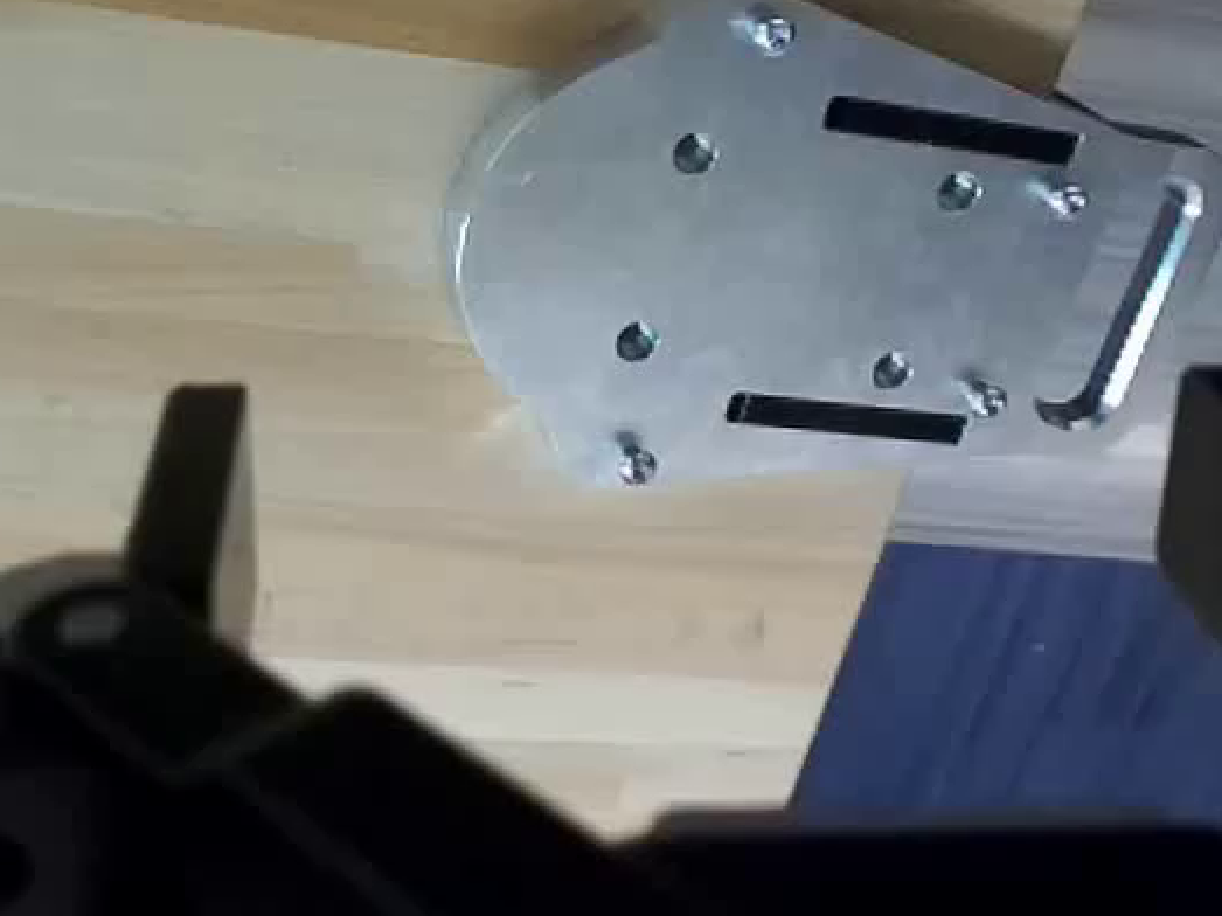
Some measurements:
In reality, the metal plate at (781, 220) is 16.5 cm wide.
